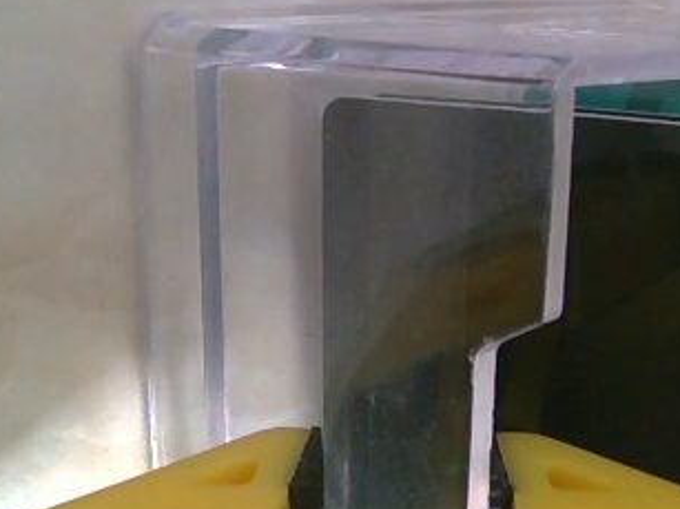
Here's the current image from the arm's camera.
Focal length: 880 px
Depth estimate for the dark card near (x=676, y=306), please.
Options: 3.6 inches | 0.9 inches | 7.4 inches | 1.8 inches
3.6 inches
camera to the point at (x=63, y=34) distance pls
Options: 3.6 inches | 1.8 inches | 0.9 inches
3.6 inches
Give the depth of the point at (x=136, y=242) relative to the camera.
Options: 4.1 inches | 7.9 inches
4.1 inches
Quick one: depth of the point at (x=523, y=503)?
Options: 8.8 inches | 5.1 inches | 1.7 inches | 3.0 inches
3.0 inches
What distance separates the point at (x=27, y=313) from the camera?
Options: 35.6 inches | 8.1 inches | 3.8 inches | 17.0 inches
3.8 inches
What's the depth of the point at (x=523, y=158) in this frame?
Options: 3.0 inches | 5.9 inches
3.0 inches
